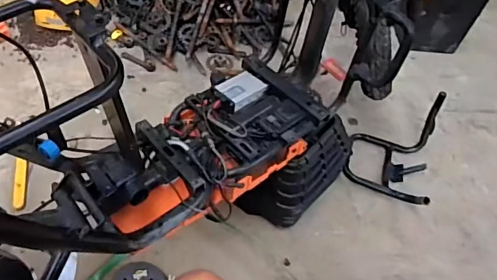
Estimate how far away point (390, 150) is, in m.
1.082
